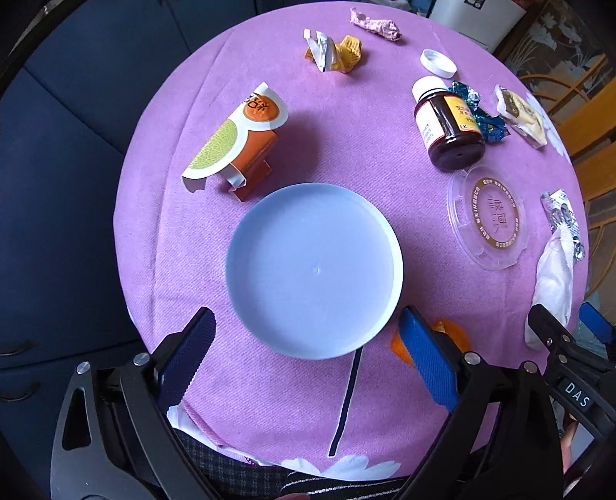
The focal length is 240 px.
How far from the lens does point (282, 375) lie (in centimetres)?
14.8

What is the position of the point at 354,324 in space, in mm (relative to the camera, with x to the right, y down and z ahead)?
(20, 34, 100)

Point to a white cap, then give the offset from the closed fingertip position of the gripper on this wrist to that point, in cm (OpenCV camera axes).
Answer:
(437, 64), offset (15.0, -24.8, 5.1)

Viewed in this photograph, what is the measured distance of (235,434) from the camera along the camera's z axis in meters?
0.139

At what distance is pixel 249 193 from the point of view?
0.548 ft

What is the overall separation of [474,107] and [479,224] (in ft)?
0.354

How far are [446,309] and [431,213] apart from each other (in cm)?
7.4

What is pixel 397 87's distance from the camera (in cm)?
18.2

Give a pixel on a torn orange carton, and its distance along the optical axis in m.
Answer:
(239, 142), 0.135 m

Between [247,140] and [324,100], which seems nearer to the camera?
[247,140]

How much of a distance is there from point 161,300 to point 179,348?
103 mm

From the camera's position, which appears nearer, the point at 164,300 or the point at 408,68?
the point at 164,300

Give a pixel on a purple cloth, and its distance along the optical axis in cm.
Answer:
(327, 139), 17.3 cm

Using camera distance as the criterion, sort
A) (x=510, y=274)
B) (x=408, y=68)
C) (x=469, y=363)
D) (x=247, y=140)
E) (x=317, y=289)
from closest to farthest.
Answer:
(x=469, y=363) → (x=317, y=289) → (x=247, y=140) → (x=510, y=274) → (x=408, y=68)

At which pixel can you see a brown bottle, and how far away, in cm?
(446, 123), 12.9 cm

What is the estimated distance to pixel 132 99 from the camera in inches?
11.66

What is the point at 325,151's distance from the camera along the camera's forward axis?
6.74 inches

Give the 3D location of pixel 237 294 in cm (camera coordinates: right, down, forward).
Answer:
(-3.2, 2.1, 10.3)

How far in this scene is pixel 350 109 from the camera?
17.7 cm

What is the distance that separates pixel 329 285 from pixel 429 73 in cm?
25.9

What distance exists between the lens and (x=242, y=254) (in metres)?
0.106

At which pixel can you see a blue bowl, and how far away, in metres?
(316, 269), 0.105 metres
